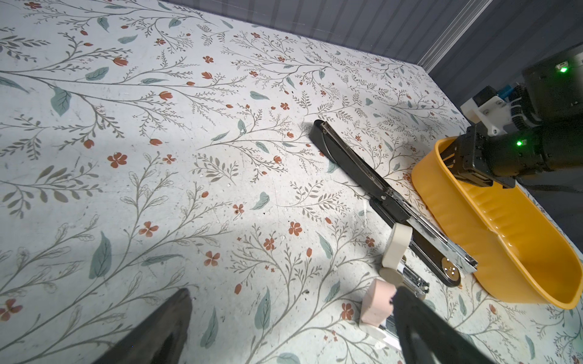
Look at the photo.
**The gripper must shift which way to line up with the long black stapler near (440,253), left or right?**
Right.

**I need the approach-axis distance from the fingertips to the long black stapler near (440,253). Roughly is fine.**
Roughly 15 centimetres.

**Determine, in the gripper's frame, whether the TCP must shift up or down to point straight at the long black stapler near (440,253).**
Down.

